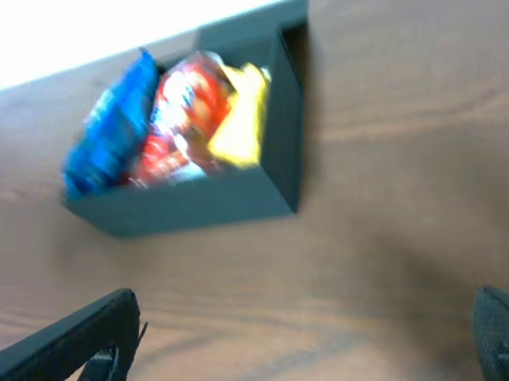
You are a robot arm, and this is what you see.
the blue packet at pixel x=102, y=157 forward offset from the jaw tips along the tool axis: 21.0 cm.
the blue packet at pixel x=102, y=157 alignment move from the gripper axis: Left 17.4 cm; down 2.8 cm.
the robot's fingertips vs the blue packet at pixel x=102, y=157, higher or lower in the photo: Lower.
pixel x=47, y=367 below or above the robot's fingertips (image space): Below.
